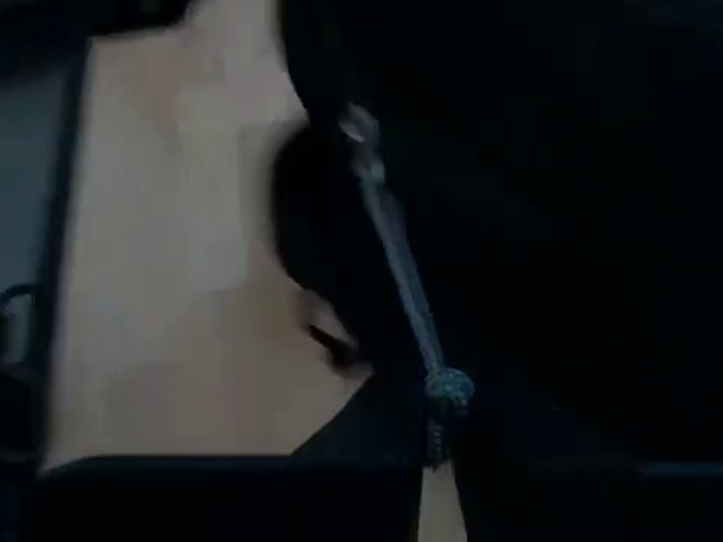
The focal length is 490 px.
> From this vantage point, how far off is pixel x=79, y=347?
28.8cm
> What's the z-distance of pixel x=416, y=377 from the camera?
8.3cm
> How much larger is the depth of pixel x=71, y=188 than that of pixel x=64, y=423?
9.3cm
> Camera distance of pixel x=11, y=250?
33.7cm
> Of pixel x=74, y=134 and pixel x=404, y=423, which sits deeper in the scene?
Pixel x=74, y=134
